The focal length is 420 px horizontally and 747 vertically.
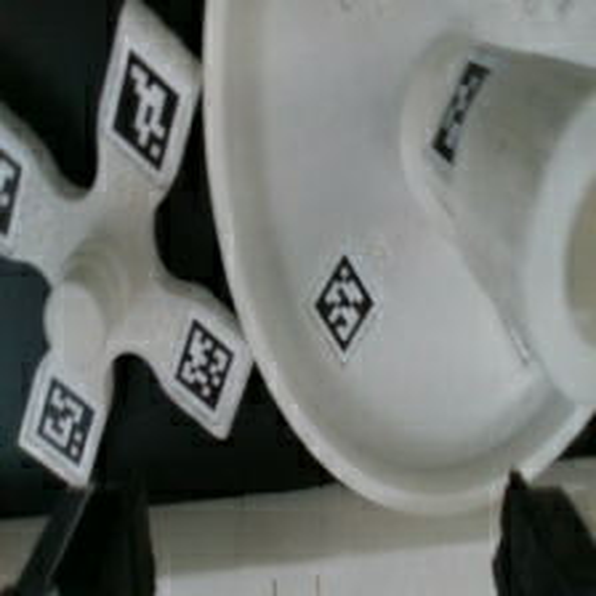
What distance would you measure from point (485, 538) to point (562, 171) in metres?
0.141

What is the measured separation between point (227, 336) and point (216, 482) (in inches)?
2.06

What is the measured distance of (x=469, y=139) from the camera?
123 mm

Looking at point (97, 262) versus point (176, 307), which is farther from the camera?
point (176, 307)

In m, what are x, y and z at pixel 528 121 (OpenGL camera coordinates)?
(0.054, 0.023, -0.101)

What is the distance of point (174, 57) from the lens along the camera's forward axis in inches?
6.41

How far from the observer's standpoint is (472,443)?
0.211 metres

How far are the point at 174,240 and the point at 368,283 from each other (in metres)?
0.088

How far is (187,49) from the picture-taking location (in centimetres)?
17.1

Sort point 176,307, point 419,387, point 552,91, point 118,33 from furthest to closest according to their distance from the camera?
1. point 419,387
2. point 176,307
3. point 118,33
4. point 552,91

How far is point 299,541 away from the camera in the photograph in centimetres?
20.0

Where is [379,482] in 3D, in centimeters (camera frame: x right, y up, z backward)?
(3.7, -5.1, -20.1)

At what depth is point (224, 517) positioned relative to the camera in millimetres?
210

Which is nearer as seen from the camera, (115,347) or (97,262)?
(97,262)

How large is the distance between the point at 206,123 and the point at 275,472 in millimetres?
107

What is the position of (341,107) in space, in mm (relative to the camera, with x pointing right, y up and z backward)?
(17, 44, -175)

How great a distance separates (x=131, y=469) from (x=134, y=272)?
0.065 meters

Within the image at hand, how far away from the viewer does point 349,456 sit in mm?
200

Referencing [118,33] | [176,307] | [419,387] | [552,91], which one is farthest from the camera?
[419,387]

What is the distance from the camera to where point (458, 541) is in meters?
0.202

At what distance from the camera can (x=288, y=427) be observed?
21.1 cm

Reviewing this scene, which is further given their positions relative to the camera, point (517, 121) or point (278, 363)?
point (278, 363)

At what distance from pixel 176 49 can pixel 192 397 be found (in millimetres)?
85
